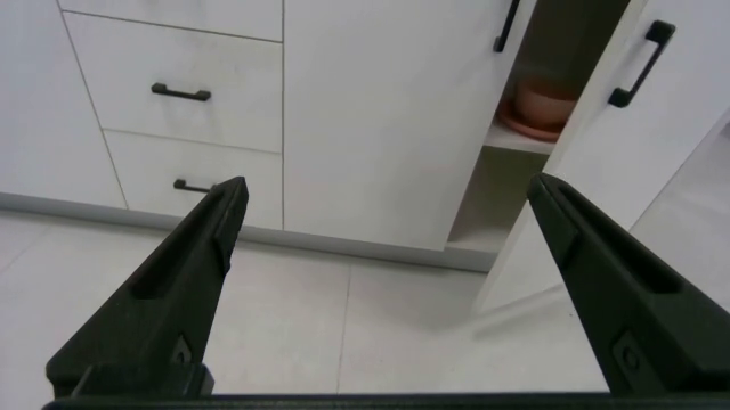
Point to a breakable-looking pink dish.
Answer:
(545, 105)

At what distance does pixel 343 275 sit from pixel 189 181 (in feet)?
1.350

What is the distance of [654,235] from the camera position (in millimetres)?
1274

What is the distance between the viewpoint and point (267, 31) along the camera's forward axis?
61.1cm

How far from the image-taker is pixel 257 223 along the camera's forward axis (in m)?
0.863

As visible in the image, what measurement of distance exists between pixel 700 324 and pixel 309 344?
777 mm

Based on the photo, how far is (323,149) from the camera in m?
0.737

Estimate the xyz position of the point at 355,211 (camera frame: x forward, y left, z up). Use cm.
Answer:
(82.6, 2.4, 0.2)

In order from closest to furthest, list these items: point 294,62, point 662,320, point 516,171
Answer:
point 662,320 → point 294,62 → point 516,171

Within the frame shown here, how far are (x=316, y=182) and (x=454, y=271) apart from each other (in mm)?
445

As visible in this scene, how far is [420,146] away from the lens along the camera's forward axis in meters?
0.720

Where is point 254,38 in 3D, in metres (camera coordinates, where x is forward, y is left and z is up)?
(0.619, 0.185, 0.290)

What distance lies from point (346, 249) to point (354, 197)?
210 millimetres

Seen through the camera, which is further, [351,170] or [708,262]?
[708,262]

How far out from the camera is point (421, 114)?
68.1 centimetres

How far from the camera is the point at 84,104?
71.5 centimetres

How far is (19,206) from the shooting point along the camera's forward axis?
94.0 cm

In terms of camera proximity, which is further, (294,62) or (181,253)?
(294,62)
